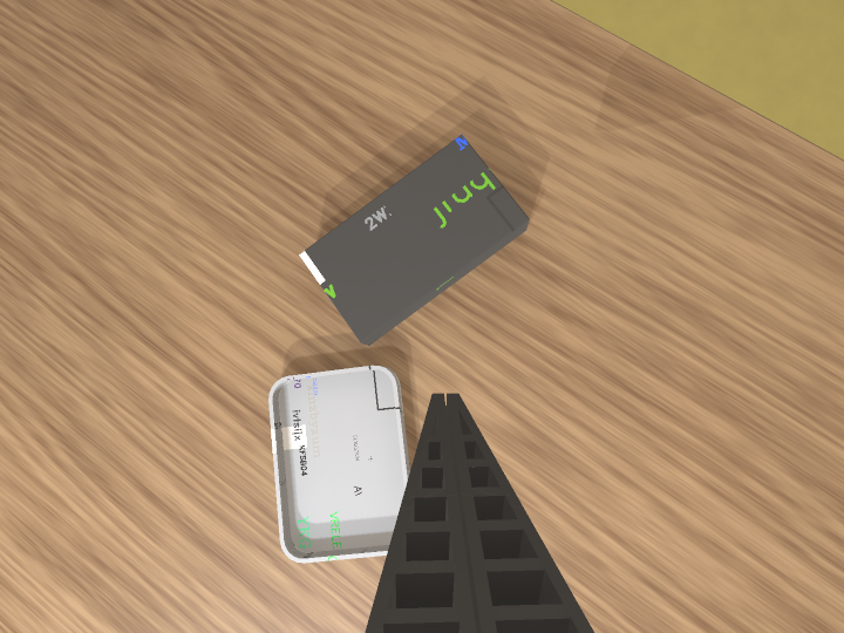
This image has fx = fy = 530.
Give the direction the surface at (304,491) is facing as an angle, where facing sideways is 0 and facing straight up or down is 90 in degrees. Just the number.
90

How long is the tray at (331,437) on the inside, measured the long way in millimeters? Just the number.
87

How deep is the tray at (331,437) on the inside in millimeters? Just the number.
10

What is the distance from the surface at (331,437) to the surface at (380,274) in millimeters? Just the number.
88

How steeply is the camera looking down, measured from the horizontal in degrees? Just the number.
81

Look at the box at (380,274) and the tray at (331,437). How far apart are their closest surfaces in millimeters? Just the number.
11

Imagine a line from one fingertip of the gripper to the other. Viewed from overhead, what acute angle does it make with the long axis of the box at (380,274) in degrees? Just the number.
35

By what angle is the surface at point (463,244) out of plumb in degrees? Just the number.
90

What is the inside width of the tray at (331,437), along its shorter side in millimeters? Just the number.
62

